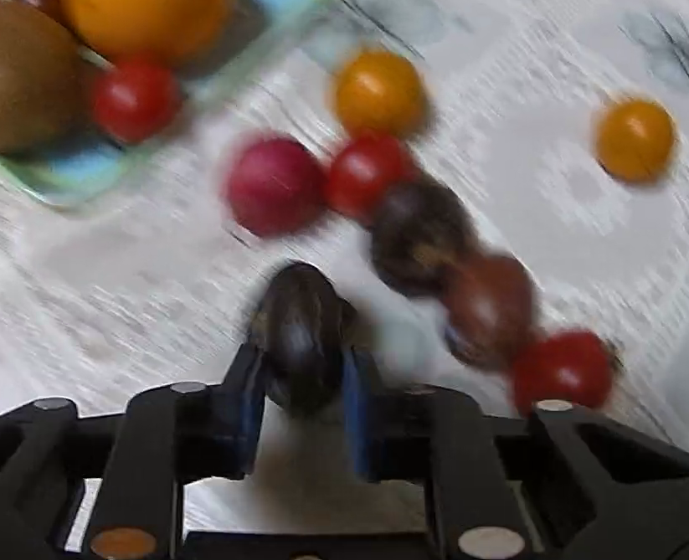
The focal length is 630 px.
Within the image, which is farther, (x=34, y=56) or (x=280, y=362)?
(x=34, y=56)

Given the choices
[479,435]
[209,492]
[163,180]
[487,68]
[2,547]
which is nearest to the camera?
[2,547]

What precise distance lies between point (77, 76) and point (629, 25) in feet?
0.939

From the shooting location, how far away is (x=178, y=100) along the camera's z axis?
0.224 metres

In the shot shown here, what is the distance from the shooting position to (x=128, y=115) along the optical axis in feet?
0.696

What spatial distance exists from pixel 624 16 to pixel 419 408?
299mm

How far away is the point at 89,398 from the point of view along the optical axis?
0.180 m

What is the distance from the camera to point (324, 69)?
10.31 inches

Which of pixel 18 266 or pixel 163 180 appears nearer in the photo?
pixel 18 266

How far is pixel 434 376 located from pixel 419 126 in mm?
106

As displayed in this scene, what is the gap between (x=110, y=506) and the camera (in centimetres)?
6.9

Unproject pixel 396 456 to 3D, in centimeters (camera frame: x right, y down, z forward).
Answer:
(0.9, 3.0, 10.2)

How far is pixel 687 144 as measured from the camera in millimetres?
273

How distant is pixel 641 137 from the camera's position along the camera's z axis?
0.770ft

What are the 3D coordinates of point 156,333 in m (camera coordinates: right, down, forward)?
(-0.061, 0.018, 0.197)

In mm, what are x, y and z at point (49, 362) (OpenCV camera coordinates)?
(-94, 28, 184)

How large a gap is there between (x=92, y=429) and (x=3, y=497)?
0.027 meters

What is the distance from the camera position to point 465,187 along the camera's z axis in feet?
0.801

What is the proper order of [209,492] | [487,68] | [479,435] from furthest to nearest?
[487,68]
[209,492]
[479,435]

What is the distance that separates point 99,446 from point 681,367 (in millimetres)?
214

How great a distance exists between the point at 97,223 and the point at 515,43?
0.682 feet

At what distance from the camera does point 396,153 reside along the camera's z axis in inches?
8.67

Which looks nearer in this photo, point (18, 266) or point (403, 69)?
point (18, 266)
